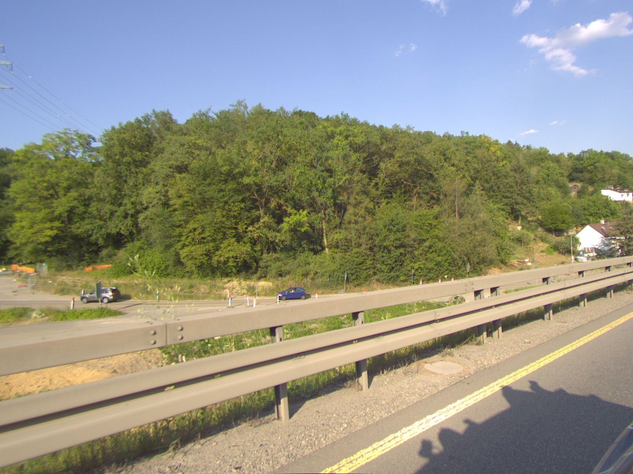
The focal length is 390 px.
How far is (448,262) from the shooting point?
199ft

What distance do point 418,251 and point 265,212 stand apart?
87.2 ft

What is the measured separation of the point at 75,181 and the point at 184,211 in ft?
79.3

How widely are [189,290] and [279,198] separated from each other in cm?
1770

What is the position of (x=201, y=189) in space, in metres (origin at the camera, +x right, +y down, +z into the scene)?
(-15.72, -6.24, 54.13)

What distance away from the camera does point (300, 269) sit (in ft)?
184

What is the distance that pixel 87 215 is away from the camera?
7309 cm

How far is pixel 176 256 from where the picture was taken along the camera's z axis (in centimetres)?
5670

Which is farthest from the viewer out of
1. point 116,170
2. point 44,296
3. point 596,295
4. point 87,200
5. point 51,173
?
point 87,200

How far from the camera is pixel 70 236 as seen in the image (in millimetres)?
73009

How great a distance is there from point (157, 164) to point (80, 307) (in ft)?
75.1

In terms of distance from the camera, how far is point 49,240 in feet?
241

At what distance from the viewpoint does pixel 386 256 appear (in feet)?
184

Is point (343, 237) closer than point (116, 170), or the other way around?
point (343, 237)

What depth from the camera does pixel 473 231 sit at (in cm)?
6196

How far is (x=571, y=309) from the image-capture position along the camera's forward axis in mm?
7931

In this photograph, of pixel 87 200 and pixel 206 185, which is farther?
pixel 87 200

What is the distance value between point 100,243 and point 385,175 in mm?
54325

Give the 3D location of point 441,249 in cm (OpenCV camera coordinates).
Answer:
(2008, 184, 6266)

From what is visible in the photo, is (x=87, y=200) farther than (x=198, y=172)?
Yes

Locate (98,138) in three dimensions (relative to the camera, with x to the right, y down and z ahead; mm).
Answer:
(-36855, -16054, 67273)

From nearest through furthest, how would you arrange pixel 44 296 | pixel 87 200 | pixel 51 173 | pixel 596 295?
pixel 596 295 < pixel 44 296 < pixel 51 173 < pixel 87 200

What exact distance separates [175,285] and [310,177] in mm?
24615
